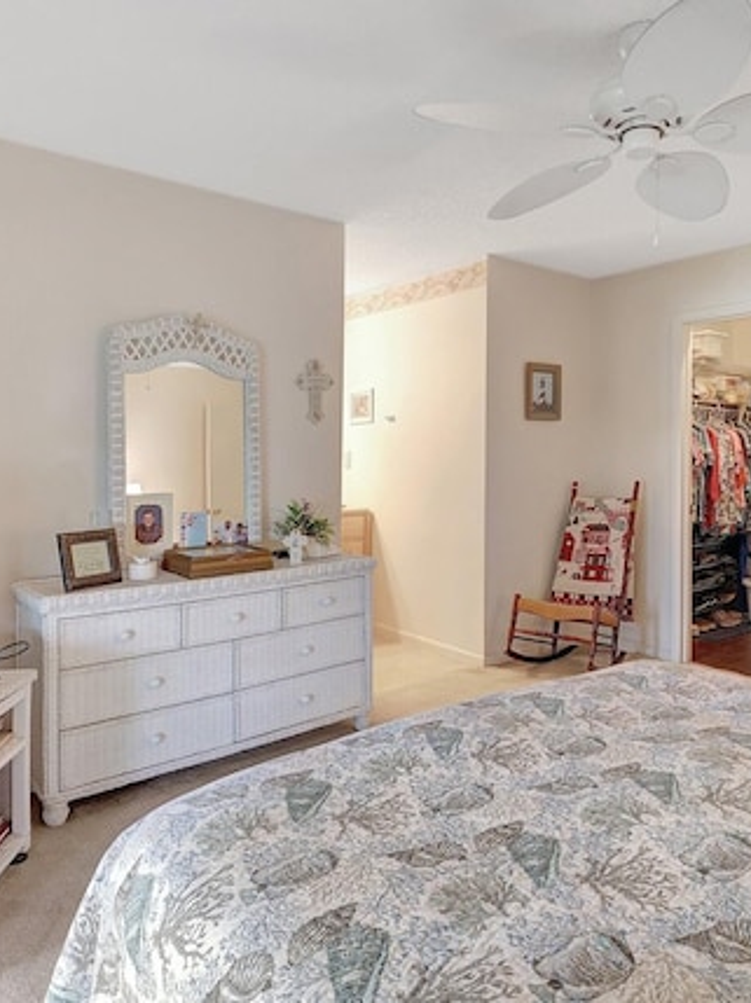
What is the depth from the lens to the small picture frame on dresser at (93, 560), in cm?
268.0
